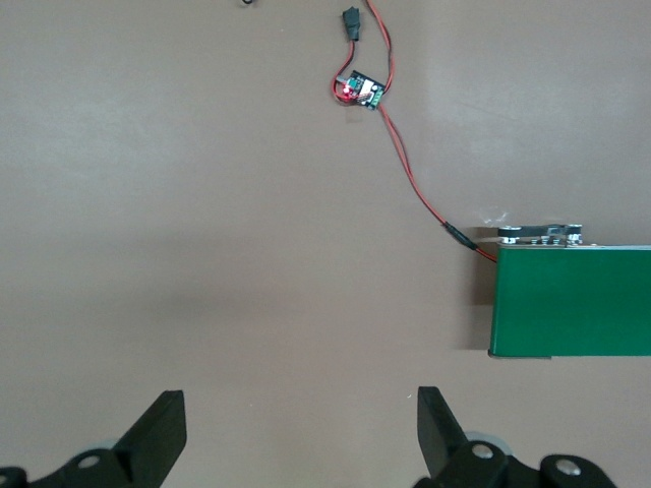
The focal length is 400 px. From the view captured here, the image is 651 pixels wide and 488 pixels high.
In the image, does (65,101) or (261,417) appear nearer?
(65,101)

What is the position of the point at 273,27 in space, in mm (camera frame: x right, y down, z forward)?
(-74, -292, 519)

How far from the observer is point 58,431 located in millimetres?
632

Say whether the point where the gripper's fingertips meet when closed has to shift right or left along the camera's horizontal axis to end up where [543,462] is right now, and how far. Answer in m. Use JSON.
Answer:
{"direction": "right", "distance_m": 0.066}

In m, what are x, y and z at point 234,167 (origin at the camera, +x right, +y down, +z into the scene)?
(-0.132, -0.114, 0.553)

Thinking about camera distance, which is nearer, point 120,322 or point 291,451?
point 120,322

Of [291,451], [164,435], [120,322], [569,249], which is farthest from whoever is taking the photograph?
[291,451]

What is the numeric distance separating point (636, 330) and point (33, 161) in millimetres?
859

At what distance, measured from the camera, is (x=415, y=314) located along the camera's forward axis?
0.592 m

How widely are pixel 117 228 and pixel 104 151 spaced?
0.356 ft

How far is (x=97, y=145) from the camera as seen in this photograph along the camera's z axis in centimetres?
54.8

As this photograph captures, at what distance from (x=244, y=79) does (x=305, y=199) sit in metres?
0.181

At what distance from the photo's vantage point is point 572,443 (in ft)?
2.065

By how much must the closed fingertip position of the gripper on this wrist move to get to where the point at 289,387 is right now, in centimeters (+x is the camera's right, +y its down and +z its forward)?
(-5.1, 15.6, 45.2)

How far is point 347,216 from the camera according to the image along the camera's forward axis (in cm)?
56.5

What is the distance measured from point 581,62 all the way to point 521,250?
0.269 m

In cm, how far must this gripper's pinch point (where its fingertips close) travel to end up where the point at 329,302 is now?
42.6

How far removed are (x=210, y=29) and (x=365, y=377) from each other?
0.544 metres

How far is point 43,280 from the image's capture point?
0.585 metres

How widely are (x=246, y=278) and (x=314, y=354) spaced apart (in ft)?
0.515

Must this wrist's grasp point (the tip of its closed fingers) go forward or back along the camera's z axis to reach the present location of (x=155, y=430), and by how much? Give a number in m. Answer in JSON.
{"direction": "back", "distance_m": 0.042}

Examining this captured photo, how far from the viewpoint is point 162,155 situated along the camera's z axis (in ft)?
1.806

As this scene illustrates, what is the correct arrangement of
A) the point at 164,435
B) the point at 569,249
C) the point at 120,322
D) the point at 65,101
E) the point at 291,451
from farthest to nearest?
the point at 291,451 > the point at 120,322 > the point at 65,101 > the point at 569,249 > the point at 164,435

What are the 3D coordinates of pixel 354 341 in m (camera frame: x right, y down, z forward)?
(0.039, 0.141, 0.601)

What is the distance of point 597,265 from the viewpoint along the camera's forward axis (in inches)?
19.86

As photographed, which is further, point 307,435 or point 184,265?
point 307,435

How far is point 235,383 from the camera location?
24.23 inches
